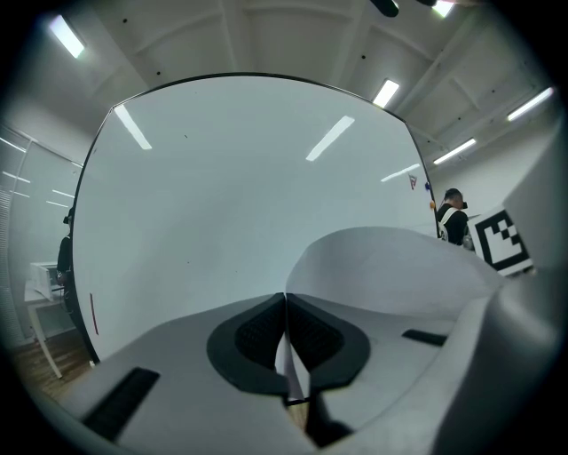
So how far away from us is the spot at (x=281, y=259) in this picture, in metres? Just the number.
0.225
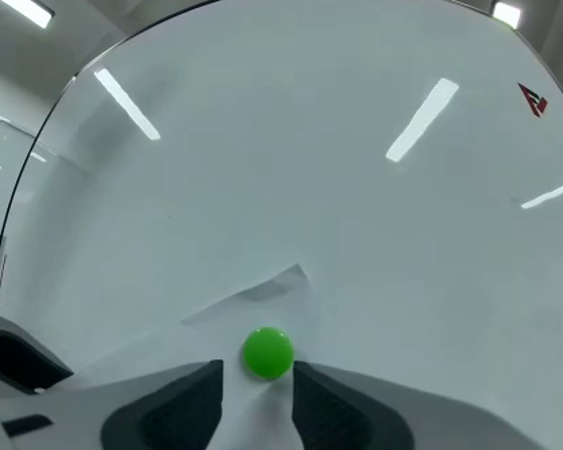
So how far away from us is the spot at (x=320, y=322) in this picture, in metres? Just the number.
0.110
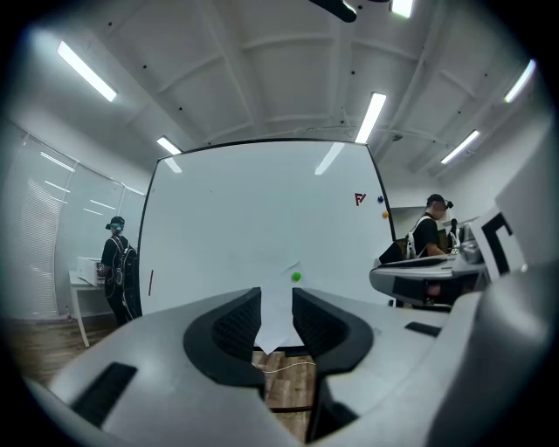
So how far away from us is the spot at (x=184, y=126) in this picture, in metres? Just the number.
2.271
